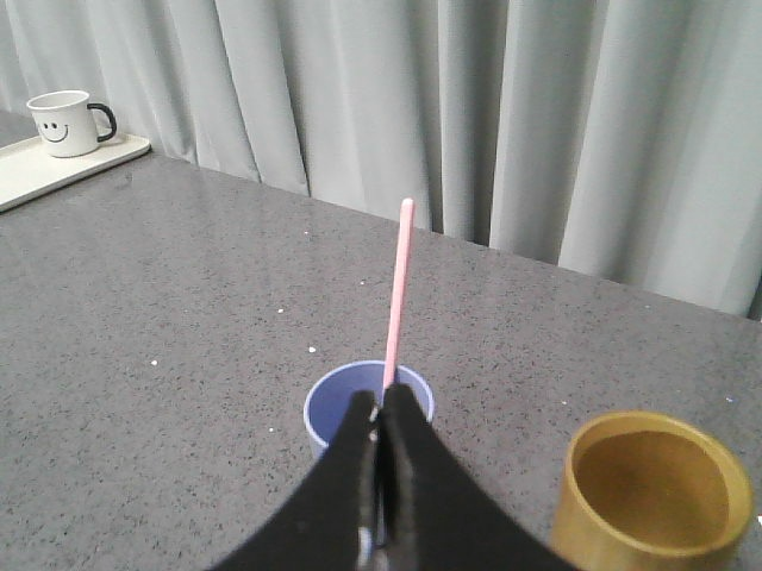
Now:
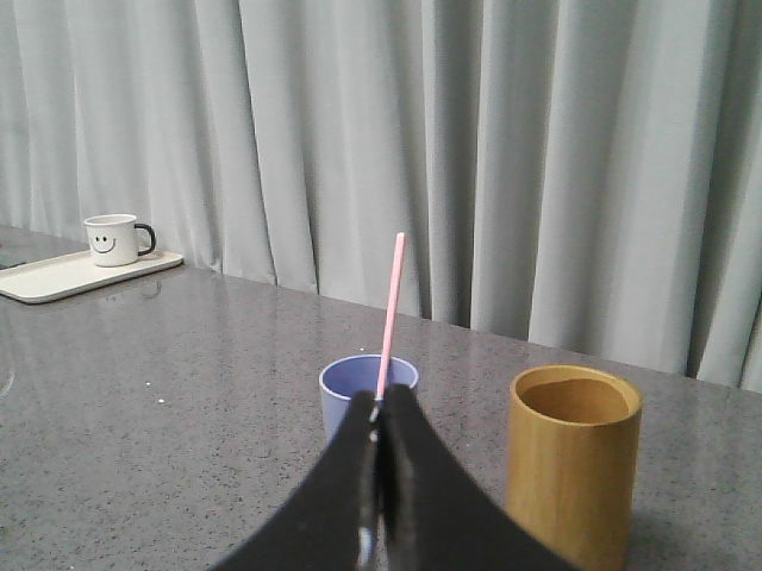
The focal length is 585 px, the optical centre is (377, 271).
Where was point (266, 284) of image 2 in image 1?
[248, 181]
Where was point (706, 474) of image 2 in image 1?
out of view
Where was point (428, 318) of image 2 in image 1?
[439, 231]
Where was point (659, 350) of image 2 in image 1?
[720, 288]
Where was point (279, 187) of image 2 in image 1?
[251, 66]
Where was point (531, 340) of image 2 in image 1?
[563, 265]
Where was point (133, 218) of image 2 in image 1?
[86, 96]
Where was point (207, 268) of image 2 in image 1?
[179, 158]
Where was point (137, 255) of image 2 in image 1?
[97, 141]
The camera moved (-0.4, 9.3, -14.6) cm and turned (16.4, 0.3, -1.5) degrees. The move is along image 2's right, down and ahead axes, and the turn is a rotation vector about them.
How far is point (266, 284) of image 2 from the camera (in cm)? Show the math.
In image 1: (248, 181)
Lens distortion: small
Corrected for the turn = (248, 181) rotated by (-16.4, -0.3, 1.5) degrees = (245, 346)
Disparity in y = 346 - 284 = 62 px
Pixels from centre = 346 - 271 = 75 px
Depth = (focal length × move down - pixels from centre × move ahead) / disparity = (585 × 9.3 - 75 × (-14.6)) / 62 = (5440.5 - (-1095)) / 62 = 6535.5 / 62 = 105.4 cm
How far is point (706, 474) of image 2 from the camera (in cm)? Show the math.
In image 1: out of view, so can't triangulate
Estimated depth ≈ 50.5 cm
